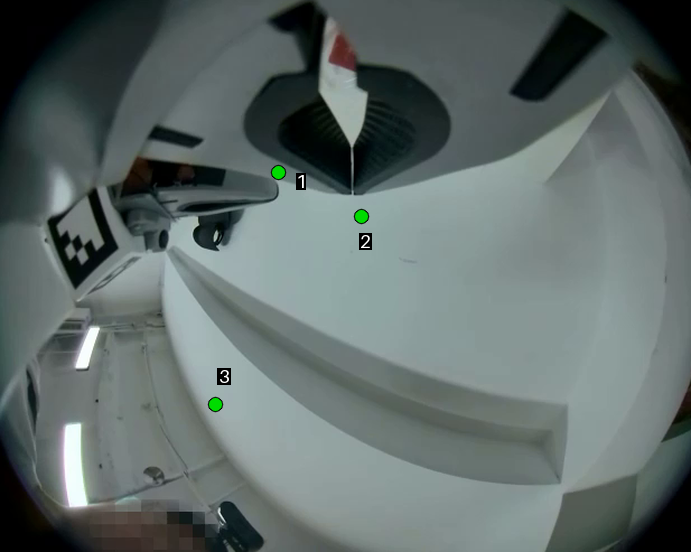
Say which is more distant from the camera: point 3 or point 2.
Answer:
point 3
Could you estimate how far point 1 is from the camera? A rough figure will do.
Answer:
approximately 6 cm
